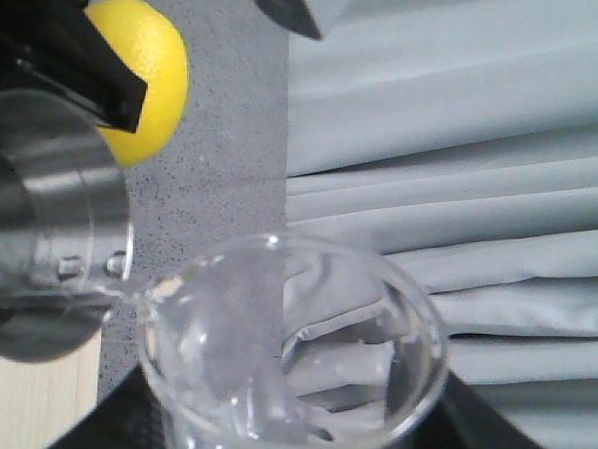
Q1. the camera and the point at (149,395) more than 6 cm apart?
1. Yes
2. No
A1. 1

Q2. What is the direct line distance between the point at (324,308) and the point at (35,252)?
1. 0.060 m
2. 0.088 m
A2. 1

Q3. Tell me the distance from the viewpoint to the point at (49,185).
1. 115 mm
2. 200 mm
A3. 1

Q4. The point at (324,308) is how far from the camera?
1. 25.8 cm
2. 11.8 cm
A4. 2

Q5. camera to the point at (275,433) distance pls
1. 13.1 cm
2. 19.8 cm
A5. 1

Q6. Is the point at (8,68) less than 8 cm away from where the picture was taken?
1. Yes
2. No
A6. 2

